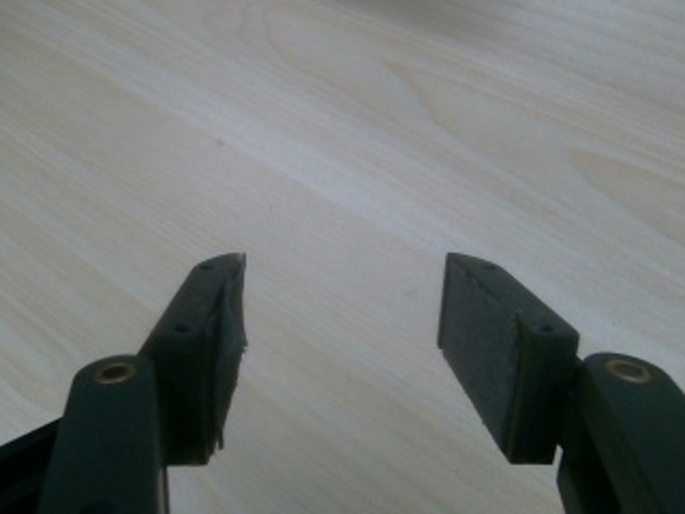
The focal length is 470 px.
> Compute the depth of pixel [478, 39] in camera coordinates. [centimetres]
21.0
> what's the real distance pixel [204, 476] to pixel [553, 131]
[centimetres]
19.2
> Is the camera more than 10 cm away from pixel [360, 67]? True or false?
True.
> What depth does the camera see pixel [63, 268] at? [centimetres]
20.1
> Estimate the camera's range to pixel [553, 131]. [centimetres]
19.5
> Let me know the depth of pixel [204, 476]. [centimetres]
17.1
